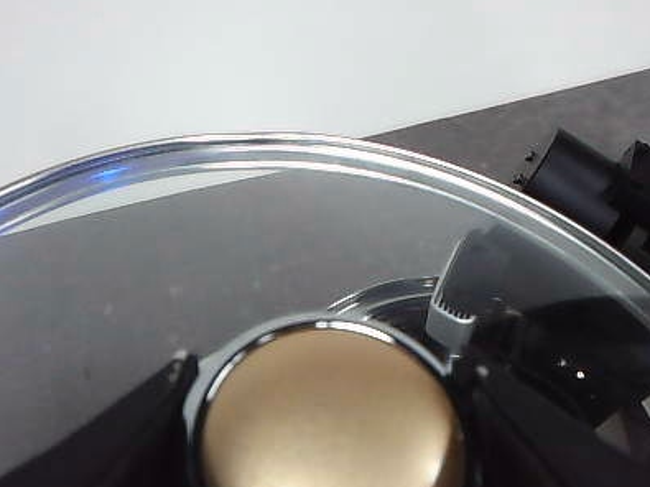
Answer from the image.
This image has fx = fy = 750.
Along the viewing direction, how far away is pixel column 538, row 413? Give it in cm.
10.4 cm
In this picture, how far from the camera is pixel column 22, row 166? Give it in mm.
812 mm
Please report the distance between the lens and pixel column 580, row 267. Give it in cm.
20.4 cm
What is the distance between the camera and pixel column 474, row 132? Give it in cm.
95.4 cm
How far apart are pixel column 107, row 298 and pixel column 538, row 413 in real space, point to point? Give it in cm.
14.7 cm
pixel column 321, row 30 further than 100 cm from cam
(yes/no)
no
